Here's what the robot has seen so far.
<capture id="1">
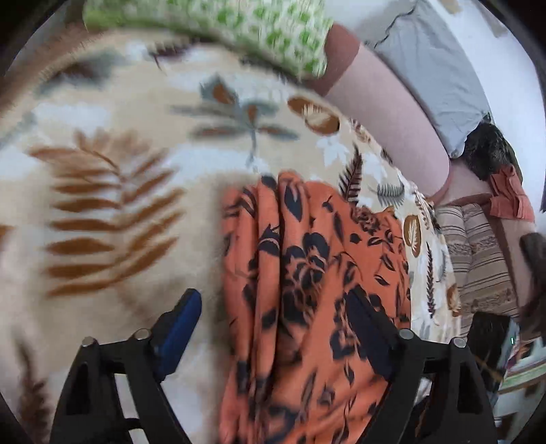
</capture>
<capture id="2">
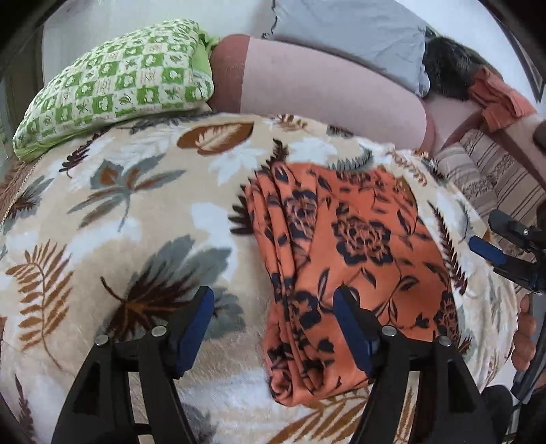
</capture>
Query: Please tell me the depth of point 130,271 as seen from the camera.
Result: approximately 17.7 cm
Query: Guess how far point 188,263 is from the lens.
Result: approximately 20.0 cm
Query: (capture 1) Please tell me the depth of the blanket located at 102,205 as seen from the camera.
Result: approximately 11.6 cm
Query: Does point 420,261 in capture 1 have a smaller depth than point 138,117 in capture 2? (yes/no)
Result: no
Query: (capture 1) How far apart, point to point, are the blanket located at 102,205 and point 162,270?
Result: approximately 6.9 cm
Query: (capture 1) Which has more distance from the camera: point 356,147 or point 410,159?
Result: point 410,159
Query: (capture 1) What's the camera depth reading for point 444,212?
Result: approximately 70.9 cm
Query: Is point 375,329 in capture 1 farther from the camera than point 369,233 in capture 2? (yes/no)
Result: no
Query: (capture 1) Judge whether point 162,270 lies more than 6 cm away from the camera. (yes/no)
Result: yes
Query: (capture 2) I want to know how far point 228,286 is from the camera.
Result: approximately 19.5 cm
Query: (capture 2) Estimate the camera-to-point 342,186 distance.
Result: approximately 25.6 cm
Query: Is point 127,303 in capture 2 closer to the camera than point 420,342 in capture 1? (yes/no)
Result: no
